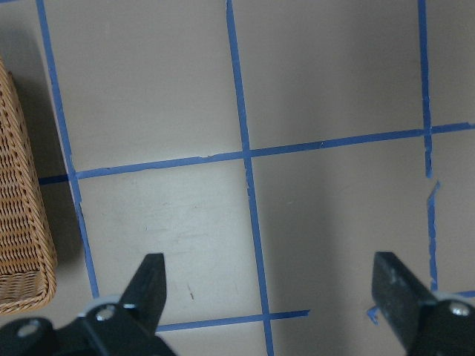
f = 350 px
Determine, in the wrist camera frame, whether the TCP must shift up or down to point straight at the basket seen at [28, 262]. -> down
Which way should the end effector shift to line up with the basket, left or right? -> left
